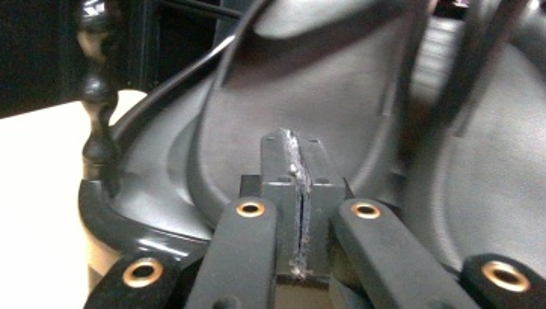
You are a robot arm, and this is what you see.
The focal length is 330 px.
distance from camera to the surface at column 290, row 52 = 0.176 metres
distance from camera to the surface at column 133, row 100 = 0.529 metres
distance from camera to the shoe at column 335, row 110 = 0.153 metres
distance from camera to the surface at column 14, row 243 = 0.236 metres
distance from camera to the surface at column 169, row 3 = 1.210 metres
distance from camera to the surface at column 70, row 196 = 0.293 metres
